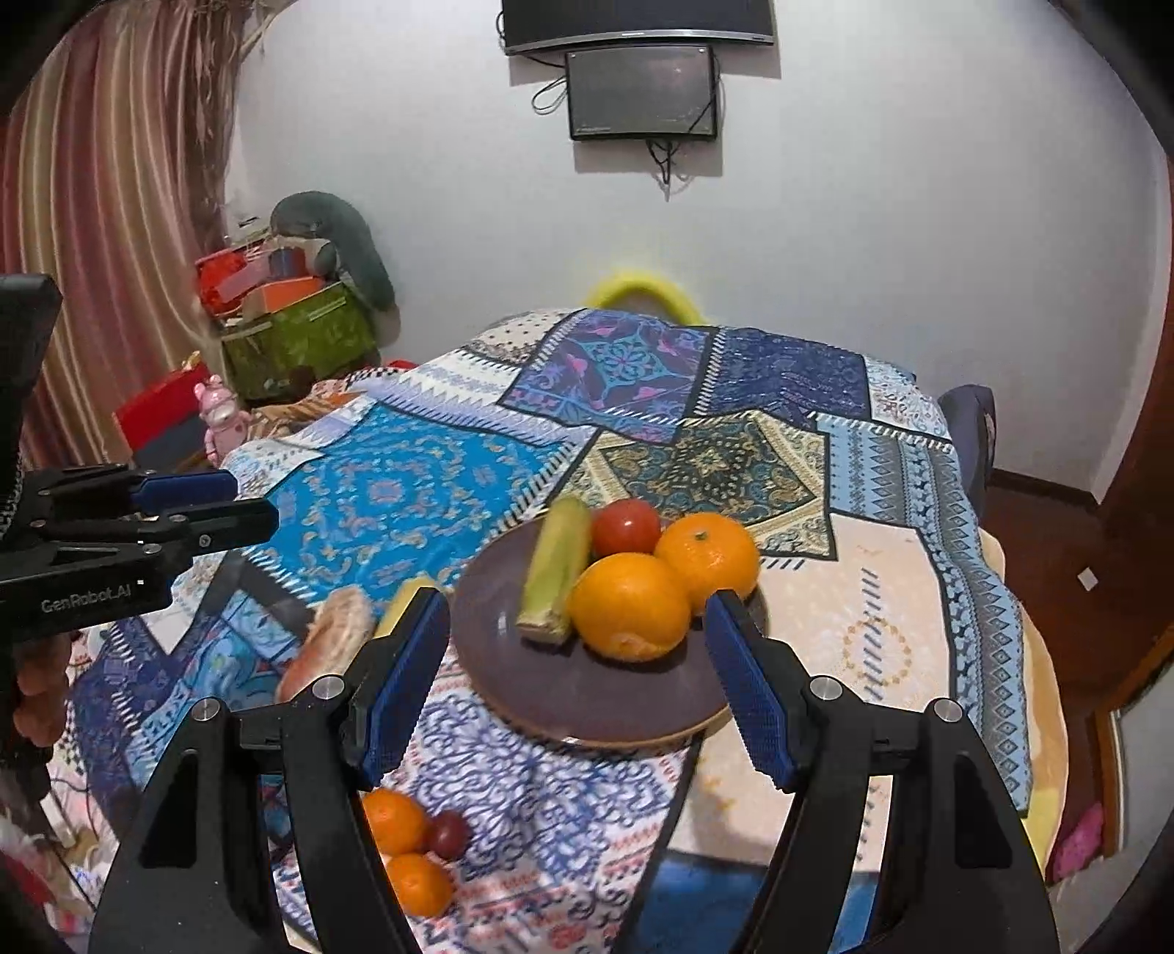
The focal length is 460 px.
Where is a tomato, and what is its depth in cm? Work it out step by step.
Pixel: (625, 525)
Endpoints: (592, 530), (660, 523)
Apparent span = √((660 - 592)² + (530 - 523)²) = 68 px
Real span ≈ 4.5 cm
Depth = focal length · real span / apparent span = 460 · 4.5 / 68 = 30.4 cm
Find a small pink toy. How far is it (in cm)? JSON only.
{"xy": [226, 422], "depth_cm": 74.2}
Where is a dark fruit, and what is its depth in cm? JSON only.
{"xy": [450, 833], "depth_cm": 16.1}
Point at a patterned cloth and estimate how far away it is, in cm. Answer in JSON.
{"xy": [821, 445], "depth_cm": 40.7}
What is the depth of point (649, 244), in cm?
114.6
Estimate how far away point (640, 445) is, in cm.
44.5
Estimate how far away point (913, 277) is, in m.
0.92
